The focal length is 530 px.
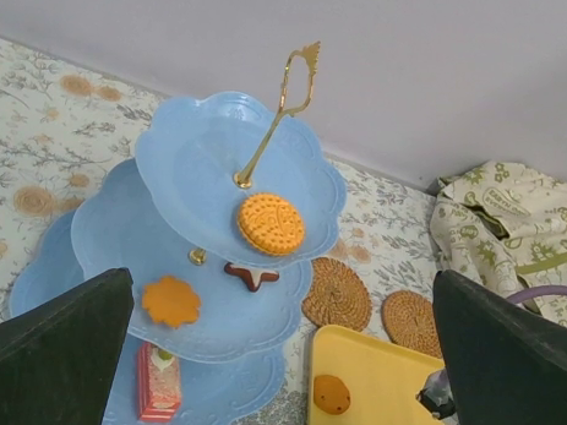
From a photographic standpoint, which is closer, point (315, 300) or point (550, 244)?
point (315, 300)

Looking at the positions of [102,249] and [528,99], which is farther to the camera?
[528,99]

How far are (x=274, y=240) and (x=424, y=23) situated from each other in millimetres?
474

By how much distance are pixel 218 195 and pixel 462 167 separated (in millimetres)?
626

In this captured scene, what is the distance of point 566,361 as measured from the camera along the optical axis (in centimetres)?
8.2

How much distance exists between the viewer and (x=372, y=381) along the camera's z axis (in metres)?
0.572

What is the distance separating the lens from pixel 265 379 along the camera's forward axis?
19.64 inches

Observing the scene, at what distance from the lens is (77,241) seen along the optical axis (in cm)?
39.0

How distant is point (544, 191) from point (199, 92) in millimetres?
577

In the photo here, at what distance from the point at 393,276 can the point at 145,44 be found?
0.453 metres

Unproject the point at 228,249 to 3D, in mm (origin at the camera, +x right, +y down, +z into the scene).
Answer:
(-35, 23, 336)

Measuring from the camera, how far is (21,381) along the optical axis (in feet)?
0.293

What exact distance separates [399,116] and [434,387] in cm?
51.4

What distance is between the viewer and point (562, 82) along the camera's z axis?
2.490 ft

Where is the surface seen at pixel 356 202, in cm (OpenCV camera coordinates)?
(10.8, -1.4, 77.3)

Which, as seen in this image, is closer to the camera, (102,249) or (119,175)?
(102,249)

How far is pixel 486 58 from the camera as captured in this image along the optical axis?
2.390 feet

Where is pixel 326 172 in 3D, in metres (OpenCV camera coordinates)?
(0.033, -0.031, 0.408)

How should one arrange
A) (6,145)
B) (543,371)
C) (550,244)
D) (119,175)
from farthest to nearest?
(550,244) → (6,145) → (119,175) → (543,371)

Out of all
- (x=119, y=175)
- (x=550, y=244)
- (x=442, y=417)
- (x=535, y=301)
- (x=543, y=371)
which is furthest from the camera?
(x=550, y=244)

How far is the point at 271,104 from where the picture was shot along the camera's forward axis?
0.775 m

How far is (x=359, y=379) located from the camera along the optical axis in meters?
0.565

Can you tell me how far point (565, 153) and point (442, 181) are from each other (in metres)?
0.207
